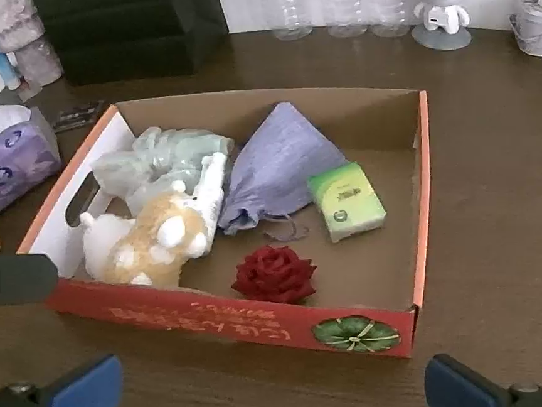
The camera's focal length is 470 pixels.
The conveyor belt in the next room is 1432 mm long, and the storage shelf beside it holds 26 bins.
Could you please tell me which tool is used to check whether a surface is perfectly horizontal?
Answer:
A spirit level
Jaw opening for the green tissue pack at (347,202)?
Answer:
50mm
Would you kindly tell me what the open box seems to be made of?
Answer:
It seems to be made of cardboard.
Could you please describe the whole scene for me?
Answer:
An open, shallow cardboard box sits on a dark brown surface, holding a tan and white plush toy, a purple drawstring pouch, a green packet, a red flower-shaped item and some crumpled translucent plastic. Around it are a purple package on the left, a dark object at the back and some clear containers along the top edge. Parts of a gripper with blue pads show at the bottom.
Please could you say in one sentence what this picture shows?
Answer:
It shows an open box of assorted small items on a dark tabletop, seen from just behind a gripper.
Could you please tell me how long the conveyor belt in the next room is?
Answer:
The conveyor belt is 1432 mm long.
